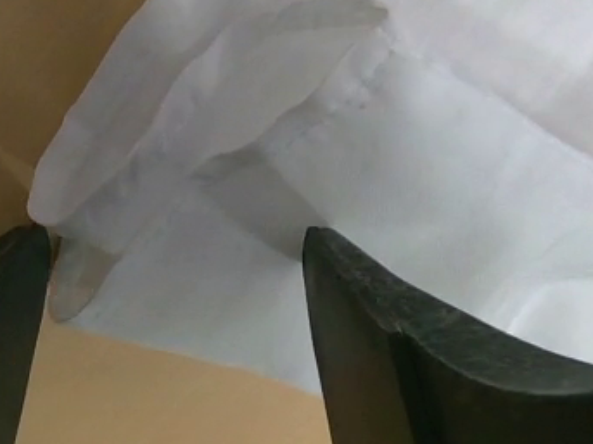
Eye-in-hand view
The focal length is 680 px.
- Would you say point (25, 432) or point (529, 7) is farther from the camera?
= point (25, 432)
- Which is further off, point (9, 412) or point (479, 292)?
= point (479, 292)
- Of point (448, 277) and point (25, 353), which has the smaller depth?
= point (25, 353)
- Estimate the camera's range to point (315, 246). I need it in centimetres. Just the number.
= 14.4
